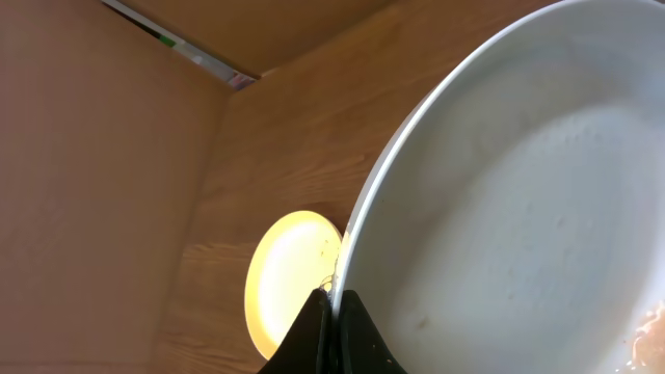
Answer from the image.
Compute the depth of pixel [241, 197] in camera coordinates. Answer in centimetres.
roughly 62.4 centimetres

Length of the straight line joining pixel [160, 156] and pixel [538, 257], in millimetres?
roughly 732 millimetres

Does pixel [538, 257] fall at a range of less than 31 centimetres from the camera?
yep

